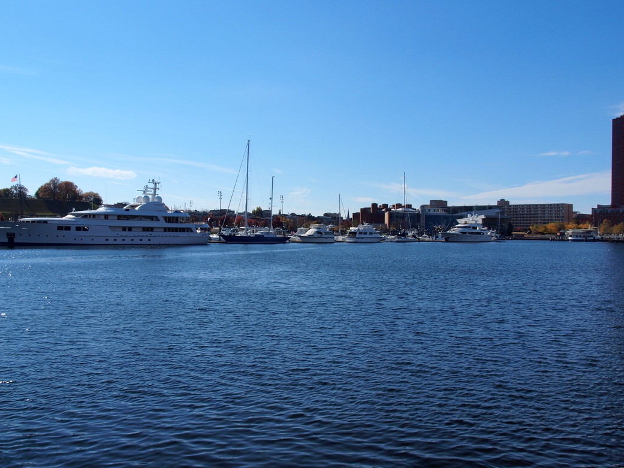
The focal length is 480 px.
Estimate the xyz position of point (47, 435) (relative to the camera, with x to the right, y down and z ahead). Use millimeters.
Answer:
(-7561, 5766, 13429)

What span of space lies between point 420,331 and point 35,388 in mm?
19238

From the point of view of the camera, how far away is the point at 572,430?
575 inches

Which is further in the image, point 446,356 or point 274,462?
point 446,356

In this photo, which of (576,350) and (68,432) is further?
(576,350)

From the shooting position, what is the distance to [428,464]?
486 inches

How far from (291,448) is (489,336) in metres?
17.1

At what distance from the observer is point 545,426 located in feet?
48.4

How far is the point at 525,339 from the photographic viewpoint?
2579 centimetres

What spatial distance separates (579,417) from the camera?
51.1 feet

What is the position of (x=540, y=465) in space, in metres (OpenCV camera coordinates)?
(5.86, 5.94, 12.47)

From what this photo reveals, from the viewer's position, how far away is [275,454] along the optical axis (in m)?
12.6

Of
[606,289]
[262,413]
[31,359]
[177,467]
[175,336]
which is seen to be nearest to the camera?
[177,467]

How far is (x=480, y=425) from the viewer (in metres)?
14.7

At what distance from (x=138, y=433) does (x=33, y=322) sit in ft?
60.5

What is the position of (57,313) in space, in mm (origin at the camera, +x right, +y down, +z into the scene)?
(-16733, 5227, 30861)

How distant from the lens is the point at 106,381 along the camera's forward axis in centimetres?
1793

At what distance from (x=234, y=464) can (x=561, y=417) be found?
1051 cm

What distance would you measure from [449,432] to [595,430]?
452cm

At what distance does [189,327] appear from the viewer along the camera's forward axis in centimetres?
2753

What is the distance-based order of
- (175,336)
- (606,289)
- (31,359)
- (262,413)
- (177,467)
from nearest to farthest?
(177,467) < (262,413) < (31,359) < (175,336) < (606,289)

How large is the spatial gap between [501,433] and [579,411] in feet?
12.1

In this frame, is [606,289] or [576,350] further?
[606,289]
